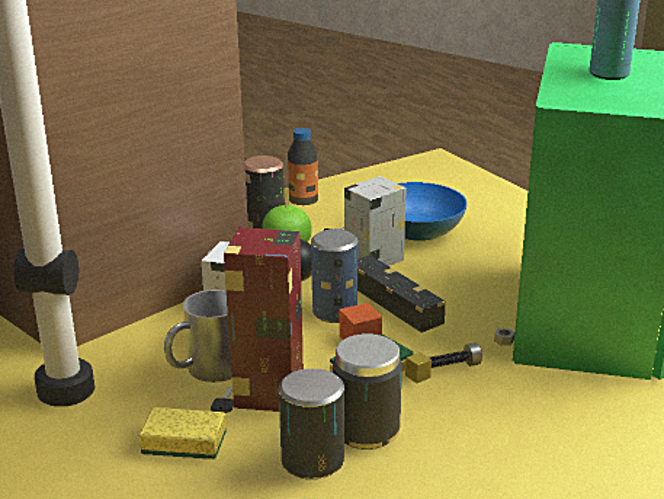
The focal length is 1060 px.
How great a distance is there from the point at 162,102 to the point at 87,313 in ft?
0.996

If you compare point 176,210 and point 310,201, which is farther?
point 310,201

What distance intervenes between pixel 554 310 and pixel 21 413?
2.268ft

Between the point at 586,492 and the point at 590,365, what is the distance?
0.843 ft

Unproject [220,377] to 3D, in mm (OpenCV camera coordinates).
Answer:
(-146, 168, 1396)

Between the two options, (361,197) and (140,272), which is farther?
(361,197)

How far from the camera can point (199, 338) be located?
1371 millimetres

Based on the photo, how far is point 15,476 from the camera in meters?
1.230

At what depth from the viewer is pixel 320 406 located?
1165 mm

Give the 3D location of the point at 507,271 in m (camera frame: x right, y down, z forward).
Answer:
(0.280, 0.034, 1.673)

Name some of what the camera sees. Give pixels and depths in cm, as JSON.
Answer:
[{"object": "can", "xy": [311, 424], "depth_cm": 117.4}, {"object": "box", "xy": [400, 294], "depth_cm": 152.6}, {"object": "mug", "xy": [204, 336], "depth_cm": 136.8}]

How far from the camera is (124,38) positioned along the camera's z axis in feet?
4.525

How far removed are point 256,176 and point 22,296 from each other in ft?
1.418

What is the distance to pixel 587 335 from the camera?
54.47 inches

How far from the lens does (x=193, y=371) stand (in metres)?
1.404

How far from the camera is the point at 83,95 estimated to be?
4.477 ft

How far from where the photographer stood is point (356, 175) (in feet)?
6.643
